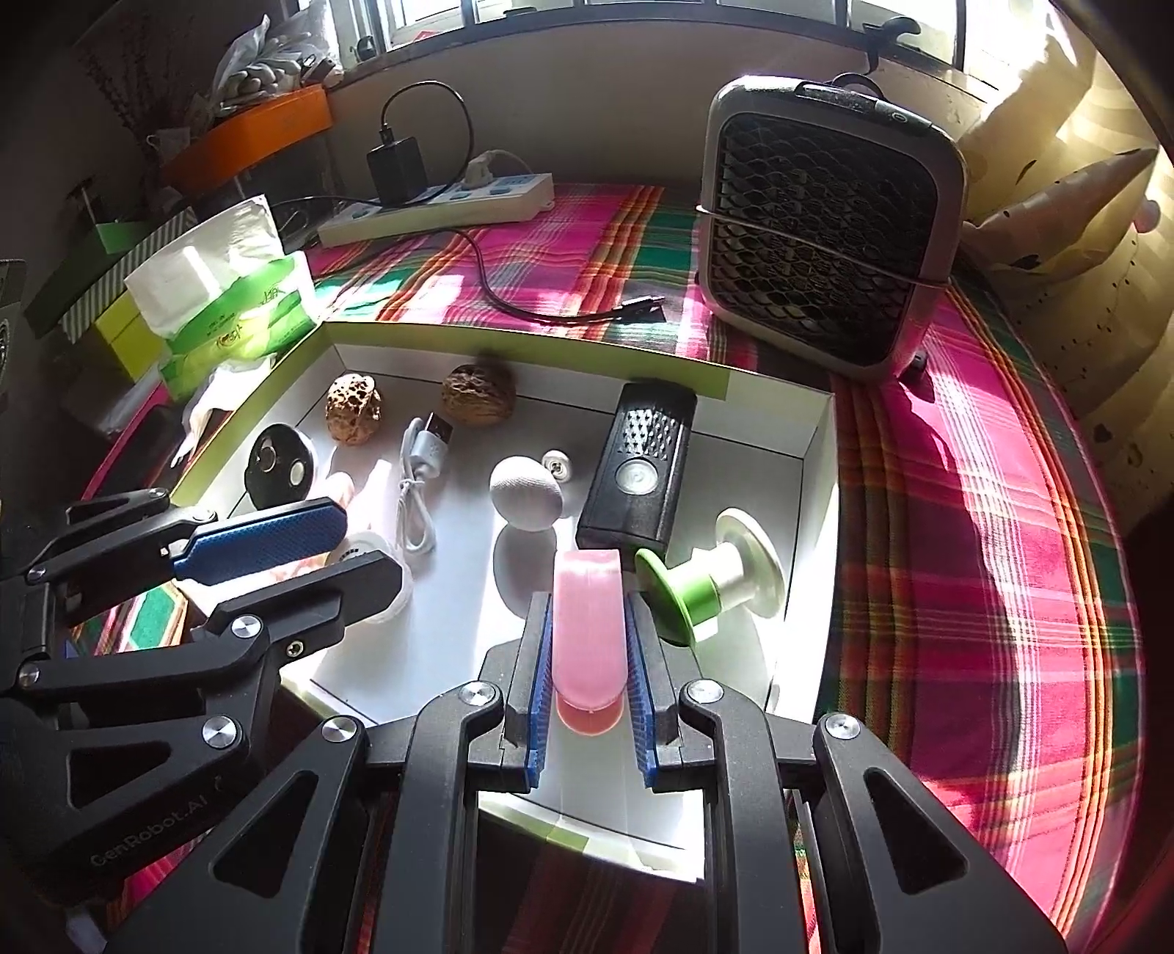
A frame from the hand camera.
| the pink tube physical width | 1.7 cm |
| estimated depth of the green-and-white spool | 10.9 cm |
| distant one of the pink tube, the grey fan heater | the grey fan heater |
